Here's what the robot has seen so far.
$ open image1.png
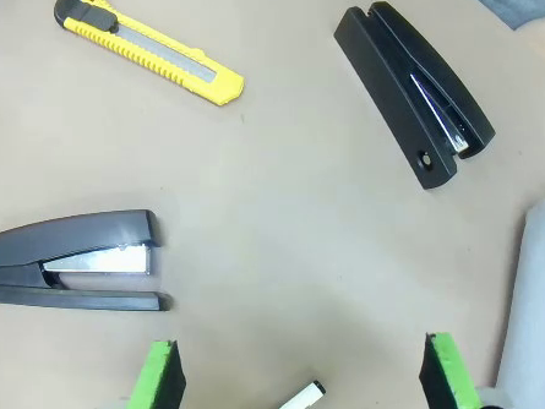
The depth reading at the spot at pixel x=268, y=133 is 0.262 m.
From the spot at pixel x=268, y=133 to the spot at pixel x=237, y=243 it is 0.068 m.
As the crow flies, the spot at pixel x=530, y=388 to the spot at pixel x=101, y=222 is 0.267 m.
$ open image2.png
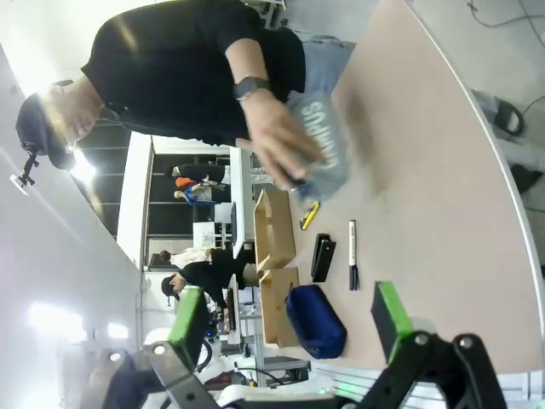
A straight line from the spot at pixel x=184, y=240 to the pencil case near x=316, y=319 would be 5.274 m long.
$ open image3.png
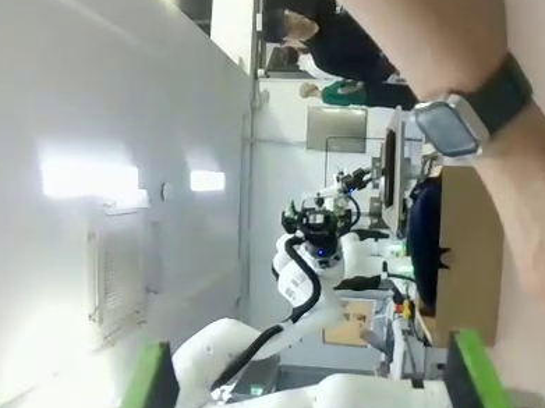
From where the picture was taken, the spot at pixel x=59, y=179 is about 2.342 m away.
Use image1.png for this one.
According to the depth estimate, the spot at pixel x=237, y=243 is 0.249 m from the camera.
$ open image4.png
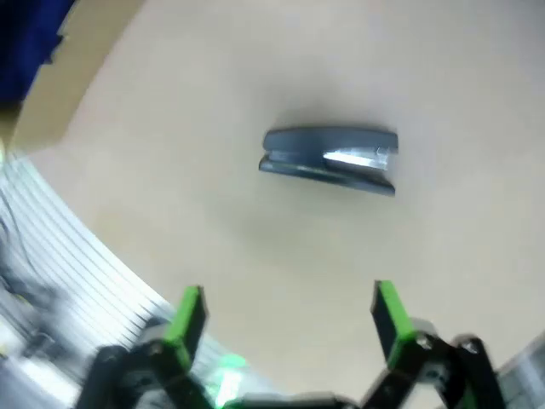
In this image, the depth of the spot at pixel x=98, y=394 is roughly 0.070 m.
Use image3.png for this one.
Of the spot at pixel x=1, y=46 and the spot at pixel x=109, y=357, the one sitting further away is the spot at pixel x=109, y=357.
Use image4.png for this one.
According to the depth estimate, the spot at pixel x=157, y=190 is 0.296 m from the camera.
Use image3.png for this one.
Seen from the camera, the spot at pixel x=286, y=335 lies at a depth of 1.078 m.
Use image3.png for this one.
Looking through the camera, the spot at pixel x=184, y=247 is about 4.018 m away.
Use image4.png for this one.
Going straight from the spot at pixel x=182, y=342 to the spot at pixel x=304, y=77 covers 0.225 m.
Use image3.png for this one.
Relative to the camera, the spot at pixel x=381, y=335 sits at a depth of 2.972 m.
